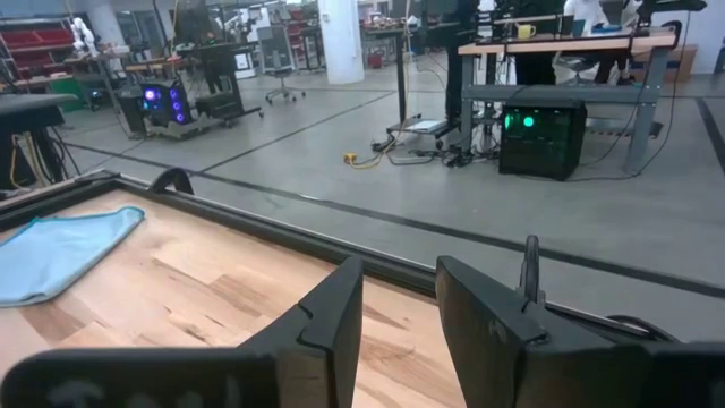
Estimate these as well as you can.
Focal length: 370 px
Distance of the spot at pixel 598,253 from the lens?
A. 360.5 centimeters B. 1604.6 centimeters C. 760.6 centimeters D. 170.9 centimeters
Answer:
D. 170.9 centimeters
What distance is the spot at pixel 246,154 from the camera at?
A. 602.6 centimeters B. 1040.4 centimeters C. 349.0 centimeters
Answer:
C. 349.0 centimeters
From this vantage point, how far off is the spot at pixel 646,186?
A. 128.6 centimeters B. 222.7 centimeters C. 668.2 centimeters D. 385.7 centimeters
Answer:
B. 222.7 centimeters
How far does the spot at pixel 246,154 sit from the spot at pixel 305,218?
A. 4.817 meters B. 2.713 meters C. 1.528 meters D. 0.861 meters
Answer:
C. 1.528 meters
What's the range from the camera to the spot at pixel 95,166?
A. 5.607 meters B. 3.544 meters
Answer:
B. 3.544 meters
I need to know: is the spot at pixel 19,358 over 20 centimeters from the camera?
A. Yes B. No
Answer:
A. Yes
